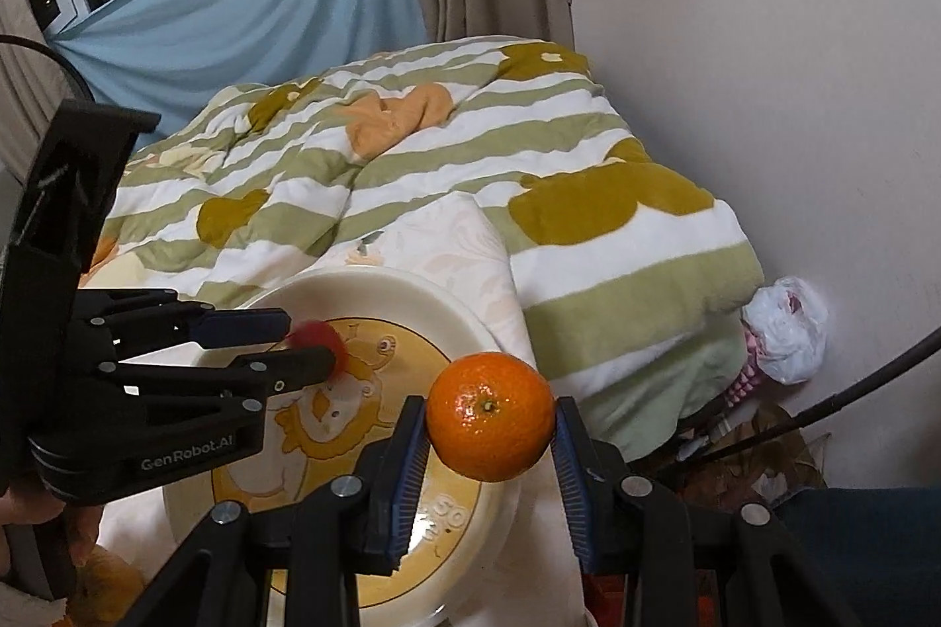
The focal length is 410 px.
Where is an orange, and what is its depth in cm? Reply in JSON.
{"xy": [492, 421], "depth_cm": 10.0}
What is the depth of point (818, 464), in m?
0.465
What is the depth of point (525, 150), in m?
0.604
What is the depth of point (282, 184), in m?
0.554
